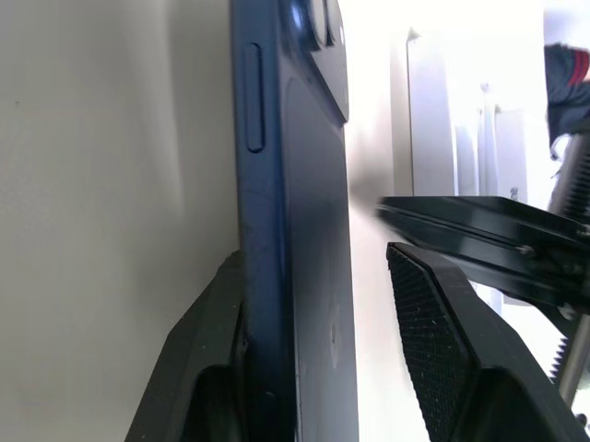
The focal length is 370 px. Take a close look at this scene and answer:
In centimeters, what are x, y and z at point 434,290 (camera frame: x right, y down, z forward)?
(2.8, 1.4, 7.3)

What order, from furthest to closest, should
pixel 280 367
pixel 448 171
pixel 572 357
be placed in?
pixel 448 171, pixel 572 357, pixel 280 367

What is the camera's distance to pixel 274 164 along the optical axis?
0.07m

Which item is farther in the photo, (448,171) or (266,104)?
(448,171)

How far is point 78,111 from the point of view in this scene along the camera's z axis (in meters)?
0.07

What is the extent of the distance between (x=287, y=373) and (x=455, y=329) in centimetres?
3.1

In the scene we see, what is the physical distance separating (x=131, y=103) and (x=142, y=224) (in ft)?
0.09

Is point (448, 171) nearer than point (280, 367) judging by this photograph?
No

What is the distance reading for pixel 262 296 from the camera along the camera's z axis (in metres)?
0.06

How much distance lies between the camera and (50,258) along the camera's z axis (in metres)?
0.07

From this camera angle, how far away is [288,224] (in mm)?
65

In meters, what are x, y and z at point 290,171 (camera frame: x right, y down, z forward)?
(-0.001, -0.010, 0.069)

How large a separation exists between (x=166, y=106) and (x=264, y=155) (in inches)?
1.45

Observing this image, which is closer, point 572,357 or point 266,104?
point 266,104

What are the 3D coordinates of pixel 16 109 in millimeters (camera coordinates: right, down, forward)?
(-53, -21, 68)

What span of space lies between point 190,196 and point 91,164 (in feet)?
0.07

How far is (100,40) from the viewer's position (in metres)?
0.08

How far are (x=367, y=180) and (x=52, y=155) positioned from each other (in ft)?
0.39

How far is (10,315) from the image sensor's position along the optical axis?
0.07 m

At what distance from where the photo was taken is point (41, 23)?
0.07 metres

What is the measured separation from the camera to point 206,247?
0.09 m

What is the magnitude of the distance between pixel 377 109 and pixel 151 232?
0.13 m

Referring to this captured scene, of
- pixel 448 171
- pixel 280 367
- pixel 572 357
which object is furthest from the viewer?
pixel 448 171
